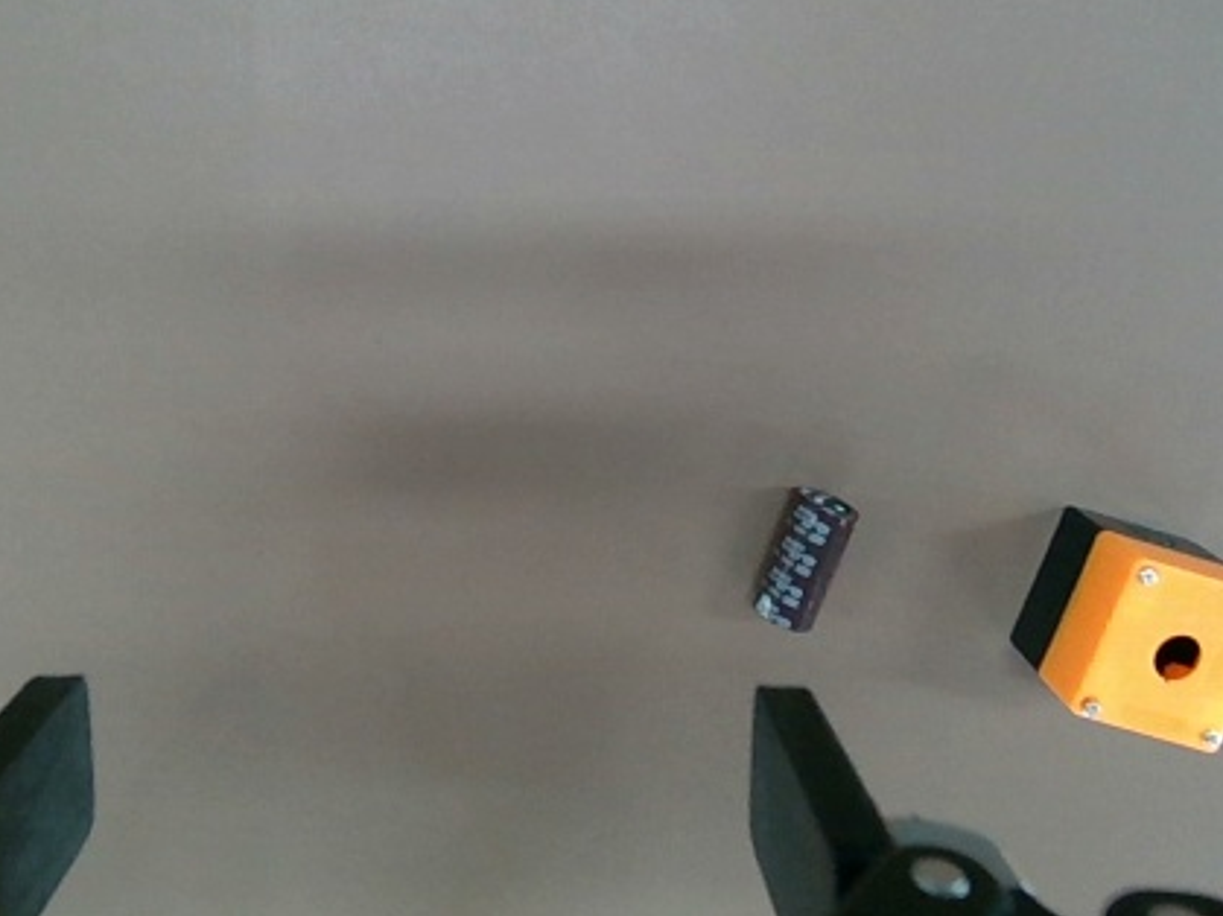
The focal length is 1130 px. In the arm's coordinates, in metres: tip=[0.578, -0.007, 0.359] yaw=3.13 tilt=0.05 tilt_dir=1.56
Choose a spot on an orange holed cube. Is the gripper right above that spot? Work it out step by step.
Orange holed cube: at (1160, 637)
Where the gripper would land: (474, 303)
Error right in the picture ≈ 0.295 m
Error up in the picture ≈ -0.141 m
Picture right, in the arm's axes = (cos(yaw), sin(yaw)) = (cos(3.13), sin(3.13)) = (-1.000, 0.012)
Picture up, in the arm's axes = (-sin(yaw), cos(yaw)) = (-0.012, -1.000)
Move = error right · picture right + error up · picture up = 0.295 · (-1.000, 0.012) + (-0.141) · (-0.012, -1.000) = (-0.293, 0.145) m
Target = tip + move = (0.578, -0.007) + (-0.293, 0.145) = (0.285, 0.138) m
Distance to move = √((-0.293)² + 0.145²) = 0.327 m
Lined up (within 0.02 m)? 0.327 ≥ 0.02, so no
